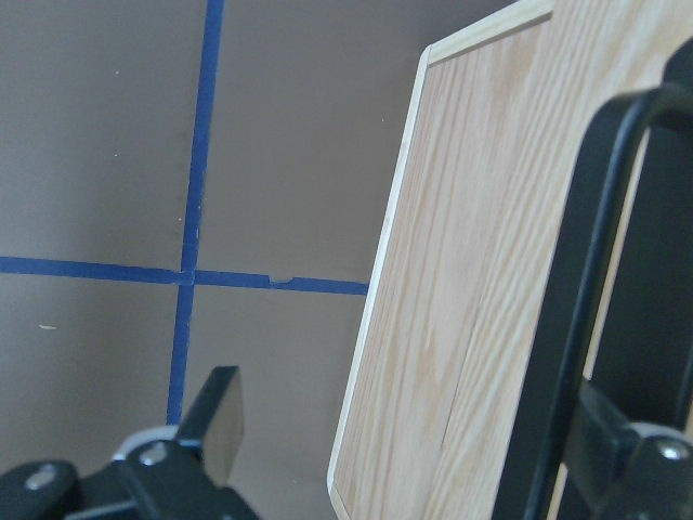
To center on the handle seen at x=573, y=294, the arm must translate right.
